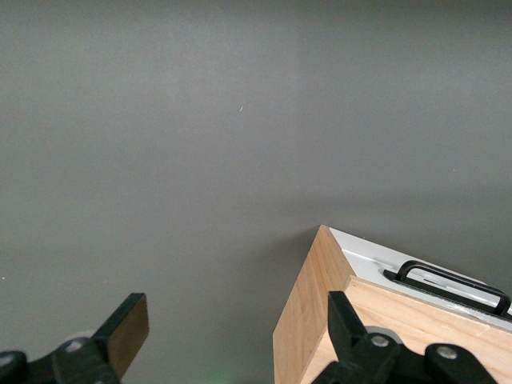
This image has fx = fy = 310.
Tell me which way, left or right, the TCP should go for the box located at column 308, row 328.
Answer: right
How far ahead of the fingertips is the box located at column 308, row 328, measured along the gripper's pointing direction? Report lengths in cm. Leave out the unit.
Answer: 28.2
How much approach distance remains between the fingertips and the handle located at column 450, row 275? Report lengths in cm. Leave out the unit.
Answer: 26.4
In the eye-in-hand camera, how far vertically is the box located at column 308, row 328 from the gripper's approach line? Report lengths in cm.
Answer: down by 16.1
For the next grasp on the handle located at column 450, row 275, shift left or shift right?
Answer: right
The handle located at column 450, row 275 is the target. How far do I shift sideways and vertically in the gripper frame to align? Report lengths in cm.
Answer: right by 28.0, down by 7.4
